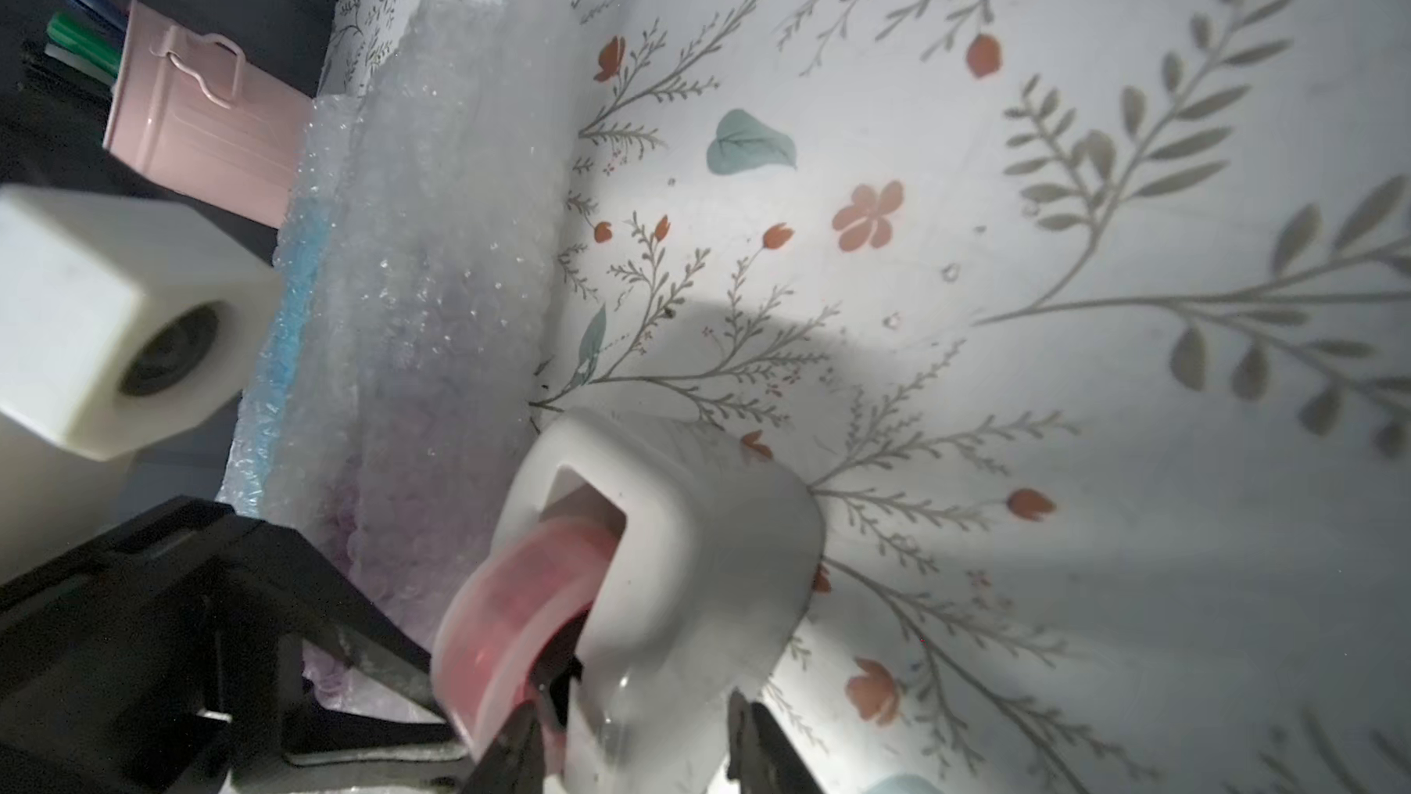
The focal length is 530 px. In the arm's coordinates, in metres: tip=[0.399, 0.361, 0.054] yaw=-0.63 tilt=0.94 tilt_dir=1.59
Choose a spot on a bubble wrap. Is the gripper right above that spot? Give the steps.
Bubble wrap: at (379, 452)
Going straight down, the gripper lands at: (650, 734)
Gap right in the picture ~ -0.090 m
Gap up in the picture ~ 0.058 m
Picture right, in the arm's axes = (cos(yaw), sin(yaw)) = (cos(-0.63), sin(-0.63)) = (0.808, -0.589)
Picture up, in the arm's axes = (-sin(yaw), cos(yaw)) = (0.589, 0.808)
Move = gap right * picture right + gap up * picture up = -0.090 * (0.808, -0.589) + 0.058 * (0.589, 0.808) = (-0.039, 0.100) m
Target = tip + move = (0.399, 0.361) + (-0.039, 0.100) = (0.360, 0.461) m
Length of the move = sqrt((-0.039)**2 + 0.100**2) = 0.107 m
Lined up (within 0.02 m)? 0.107 >= 0.02, so no
